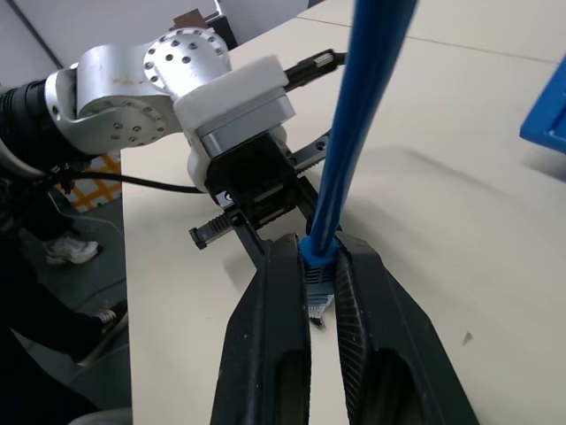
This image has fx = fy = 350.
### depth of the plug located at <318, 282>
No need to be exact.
9 cm

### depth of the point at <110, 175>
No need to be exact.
27 cm

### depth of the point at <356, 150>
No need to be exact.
6 cm

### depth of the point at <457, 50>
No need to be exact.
36 cm

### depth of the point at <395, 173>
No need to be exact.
26 cm

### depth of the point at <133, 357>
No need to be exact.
22 cm

